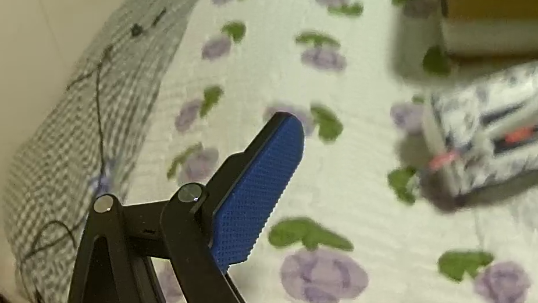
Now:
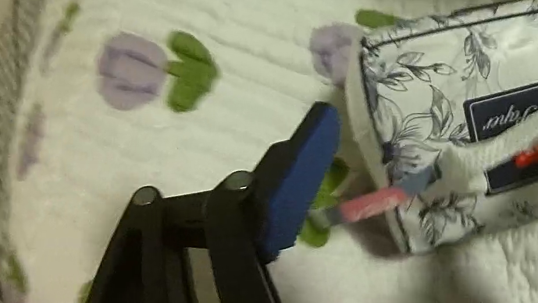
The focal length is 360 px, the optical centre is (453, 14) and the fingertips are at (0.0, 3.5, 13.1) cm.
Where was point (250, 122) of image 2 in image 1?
[366, 149]
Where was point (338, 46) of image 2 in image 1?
[406, 113]
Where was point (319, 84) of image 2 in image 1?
[399, 132]
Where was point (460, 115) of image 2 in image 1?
[478, 121]
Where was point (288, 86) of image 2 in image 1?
[382, 134]
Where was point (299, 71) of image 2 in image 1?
[386, 126]
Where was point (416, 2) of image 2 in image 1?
[444, 89]
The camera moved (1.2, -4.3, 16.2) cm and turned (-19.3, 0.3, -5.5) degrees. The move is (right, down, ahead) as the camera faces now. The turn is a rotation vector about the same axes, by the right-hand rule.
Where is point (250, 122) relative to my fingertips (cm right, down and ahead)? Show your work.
Match in image 1: (366, 149)
Lens distortion: too large to triangulate
Estimated depth ≈ 13.9 cm
Right of the camera ≈ -9.2 cm
Down from the camera ≈ 4.9 cm
From the fingertips = (right, down, depth) - fingertips = (-9.2, 4.9, 13.9) - (0.0, 3.5, 13.1) = (-9.2, 1.4, 0.8) cm
Between the fingers? no
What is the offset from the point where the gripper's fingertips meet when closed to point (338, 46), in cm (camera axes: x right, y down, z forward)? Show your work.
Match in image 1: (406, 113)
Lens distortion: small
With the camera's turn undone = (406, 113) rotated by (19.3, -0.3, 5.5) degrees = (402, -15)
Disparity in x = 402 - 338 = 64 px
Pixels from centre = 402 - 453 = -51 px
Depth = (focal length · move right - pixels from centre · move ahead) / disparity = (360 · 1.2 - (-51) · 16.2) / 64 = (432 - (-826.2)) / 64 = 1258.2 / 64 = 19.7 cm
Right of the camera ≈ -6.5 cm
Down from the camera ≈ 1.9 cm
From the fingertips = (right, down, depth) - fingertips = (-6.5, 1.9, 19.7) - (0.0, 3.5, 13.1) = (-6.5, -1.6, 6.6) cm
Between the fingers? no
